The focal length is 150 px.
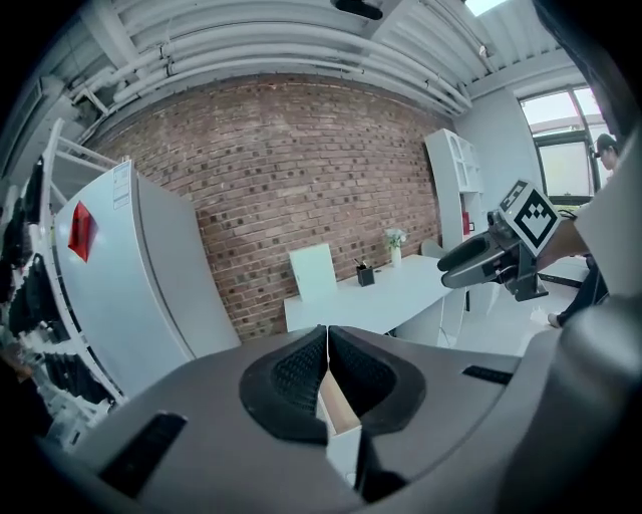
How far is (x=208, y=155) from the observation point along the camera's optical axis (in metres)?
0.712

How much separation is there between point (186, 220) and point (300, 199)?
669mm

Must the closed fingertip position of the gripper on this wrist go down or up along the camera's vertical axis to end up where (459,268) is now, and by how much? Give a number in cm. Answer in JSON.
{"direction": "up", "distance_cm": 3.3}

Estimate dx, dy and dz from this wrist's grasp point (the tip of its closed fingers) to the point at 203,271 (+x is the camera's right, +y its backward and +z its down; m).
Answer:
(-0.630, -0.555, 0.035)

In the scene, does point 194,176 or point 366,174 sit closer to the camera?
point 194,176

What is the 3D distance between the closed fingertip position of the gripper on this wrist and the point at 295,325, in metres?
0.664

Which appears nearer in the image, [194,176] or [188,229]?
[188,229]

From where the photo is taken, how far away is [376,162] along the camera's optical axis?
43.68 inches

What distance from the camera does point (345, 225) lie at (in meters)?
1.088

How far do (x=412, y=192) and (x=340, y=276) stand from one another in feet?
3.539

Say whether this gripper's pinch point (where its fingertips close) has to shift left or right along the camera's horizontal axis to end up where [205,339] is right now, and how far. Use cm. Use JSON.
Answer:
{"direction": "left", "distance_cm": 47.8}

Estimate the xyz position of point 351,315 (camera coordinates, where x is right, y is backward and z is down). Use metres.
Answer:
(0.136, -0.684, 0.291)

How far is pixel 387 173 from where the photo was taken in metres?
1.159

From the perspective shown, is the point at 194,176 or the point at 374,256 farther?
the point at 374,256

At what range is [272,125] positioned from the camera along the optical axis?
81.4cm

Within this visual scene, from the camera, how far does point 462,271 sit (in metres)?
0.169

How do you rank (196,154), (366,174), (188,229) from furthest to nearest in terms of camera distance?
(366,174)
(196,154)
(188,229)

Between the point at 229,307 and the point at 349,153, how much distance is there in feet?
4.611

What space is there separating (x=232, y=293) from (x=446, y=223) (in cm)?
204.9

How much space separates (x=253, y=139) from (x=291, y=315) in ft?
3.676

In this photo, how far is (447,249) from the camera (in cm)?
140.7

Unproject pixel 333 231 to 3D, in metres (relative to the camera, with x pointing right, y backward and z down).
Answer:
(0.075, -1.064, -0.165)

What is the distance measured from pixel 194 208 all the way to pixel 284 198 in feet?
1.881

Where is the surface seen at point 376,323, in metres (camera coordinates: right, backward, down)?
(0.227, -0.589, 0.294)

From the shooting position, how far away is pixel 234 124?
2.388 ft

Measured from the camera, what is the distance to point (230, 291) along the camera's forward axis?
0.875 meters

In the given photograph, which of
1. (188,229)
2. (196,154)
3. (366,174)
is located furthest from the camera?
(366,174)
